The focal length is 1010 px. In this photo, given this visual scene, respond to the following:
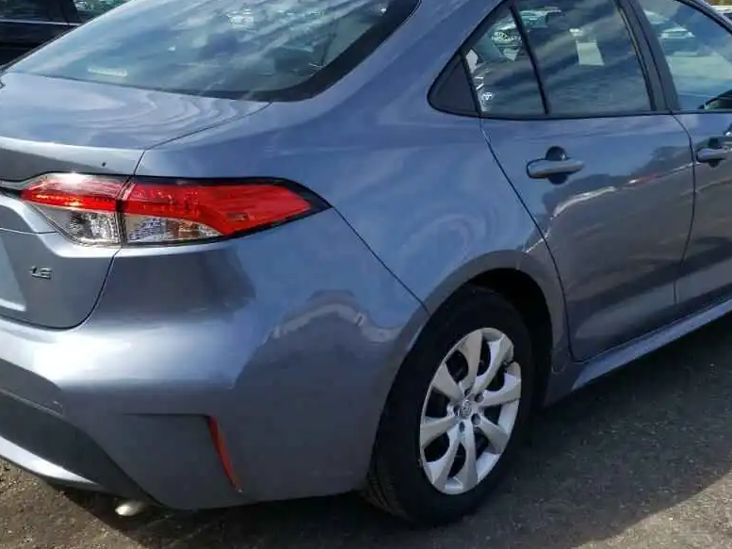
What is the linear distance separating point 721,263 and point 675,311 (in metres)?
0.37

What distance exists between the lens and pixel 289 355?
92.6 inches

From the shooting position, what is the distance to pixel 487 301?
285 cm

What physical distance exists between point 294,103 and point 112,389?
0.85 metres

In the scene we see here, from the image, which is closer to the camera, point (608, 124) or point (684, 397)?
point (608, 124)

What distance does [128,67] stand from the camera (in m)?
3.01

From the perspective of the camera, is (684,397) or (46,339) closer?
(46,339)

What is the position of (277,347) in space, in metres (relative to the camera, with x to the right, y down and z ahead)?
(-0.21, 0.17, 2.33)

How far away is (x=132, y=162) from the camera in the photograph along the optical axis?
2.25 metres

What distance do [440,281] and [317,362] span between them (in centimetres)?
43

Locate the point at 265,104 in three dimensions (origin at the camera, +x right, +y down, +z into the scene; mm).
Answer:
(-256, -431, 2557)

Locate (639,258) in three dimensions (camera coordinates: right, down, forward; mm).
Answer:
(941, -54, 3500)

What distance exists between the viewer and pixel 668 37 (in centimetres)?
387

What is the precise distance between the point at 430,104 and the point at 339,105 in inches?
12.7

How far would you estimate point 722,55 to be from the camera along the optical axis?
4.23 m

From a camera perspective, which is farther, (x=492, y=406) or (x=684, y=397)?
(x=684, y=397)

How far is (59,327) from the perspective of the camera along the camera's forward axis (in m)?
2.35

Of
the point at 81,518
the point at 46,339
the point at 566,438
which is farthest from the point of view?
the point at 566,438

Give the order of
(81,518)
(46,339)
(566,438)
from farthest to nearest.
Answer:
(566,438) > (81,518) > (46,339)

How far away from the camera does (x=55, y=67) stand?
3.16 metres

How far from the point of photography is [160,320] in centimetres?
229

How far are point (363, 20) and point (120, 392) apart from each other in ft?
4.37

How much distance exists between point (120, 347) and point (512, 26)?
1.64 metres
